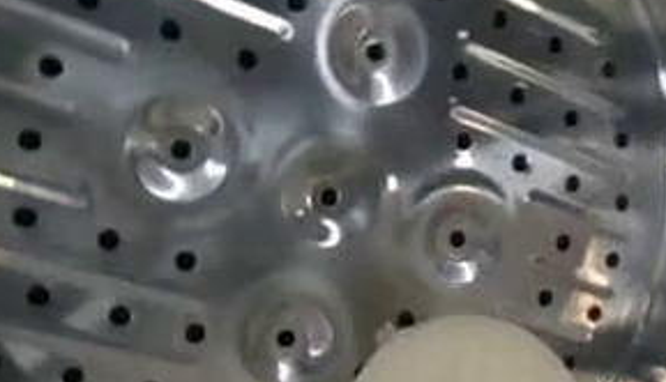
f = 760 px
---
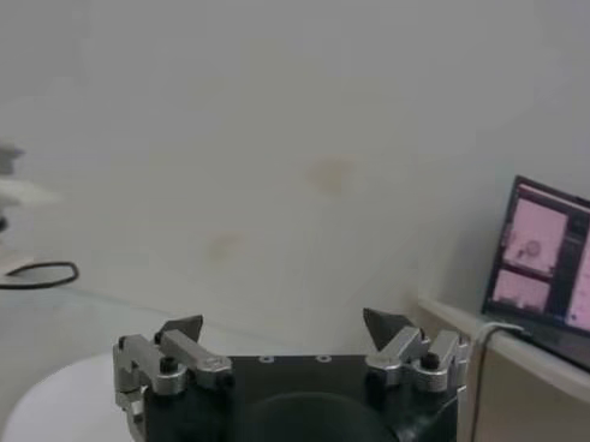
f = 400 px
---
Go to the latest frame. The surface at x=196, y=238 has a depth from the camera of 705 millimetres.
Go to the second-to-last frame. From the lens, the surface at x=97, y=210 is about 250 millimetres away.
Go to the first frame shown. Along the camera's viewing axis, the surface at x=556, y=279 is 290 millimetres out.
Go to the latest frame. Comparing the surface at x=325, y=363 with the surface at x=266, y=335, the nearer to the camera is the surface at x=325, y=363.
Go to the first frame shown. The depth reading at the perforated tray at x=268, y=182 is 262 millimetres.
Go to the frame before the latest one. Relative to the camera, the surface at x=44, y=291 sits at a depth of 248 millimetres.
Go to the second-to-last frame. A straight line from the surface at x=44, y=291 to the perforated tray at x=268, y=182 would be 77 millimetres long.
